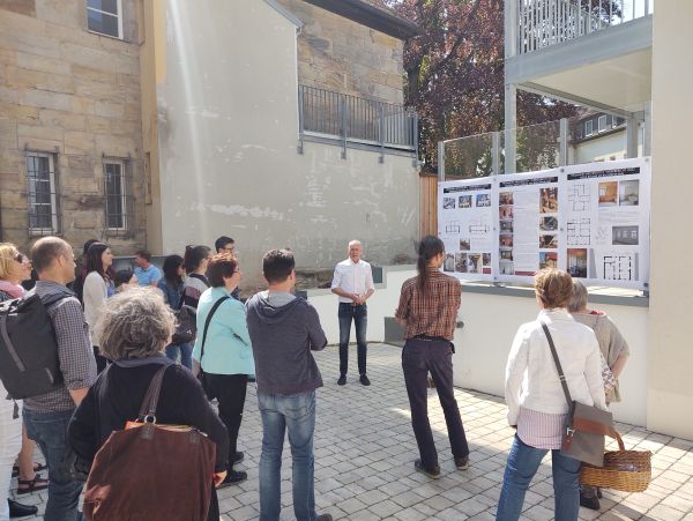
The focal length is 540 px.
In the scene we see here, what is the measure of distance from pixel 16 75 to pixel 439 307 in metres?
8.35

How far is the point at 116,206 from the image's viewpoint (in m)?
10.0

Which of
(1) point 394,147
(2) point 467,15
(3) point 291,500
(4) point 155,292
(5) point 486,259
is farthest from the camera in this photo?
(2) point 467,15

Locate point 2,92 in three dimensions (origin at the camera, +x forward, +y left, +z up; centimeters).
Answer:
(859, 549, 267)

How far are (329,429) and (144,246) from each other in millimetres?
6471

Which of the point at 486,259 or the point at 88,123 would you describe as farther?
the point at 88,123

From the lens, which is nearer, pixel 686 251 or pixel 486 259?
pixel 686 251

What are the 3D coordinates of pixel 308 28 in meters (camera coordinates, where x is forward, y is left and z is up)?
(13.16, 0.92, 5.68)

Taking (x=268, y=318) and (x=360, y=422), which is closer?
(x=268, y=318)

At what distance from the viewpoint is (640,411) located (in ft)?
16.6

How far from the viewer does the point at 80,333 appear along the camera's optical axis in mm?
2768

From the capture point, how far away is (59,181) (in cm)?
925

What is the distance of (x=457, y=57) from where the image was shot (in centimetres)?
1952

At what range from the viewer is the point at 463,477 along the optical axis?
4.11 metres

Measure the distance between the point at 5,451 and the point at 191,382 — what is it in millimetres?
1559

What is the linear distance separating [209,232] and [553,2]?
6.85 meters

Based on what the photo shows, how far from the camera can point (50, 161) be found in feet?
30.3

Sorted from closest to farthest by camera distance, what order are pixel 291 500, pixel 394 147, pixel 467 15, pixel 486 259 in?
pixel 291 500 → pixel 486 259 → pixel 394 147 → pixel 467 15

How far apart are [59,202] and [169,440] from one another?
8608 millimetres

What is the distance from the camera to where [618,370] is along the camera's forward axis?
3.56 m

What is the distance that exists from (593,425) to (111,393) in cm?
226

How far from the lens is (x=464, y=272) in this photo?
6.46 metres

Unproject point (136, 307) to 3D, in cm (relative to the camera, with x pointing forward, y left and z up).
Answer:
(216, 84, -19)
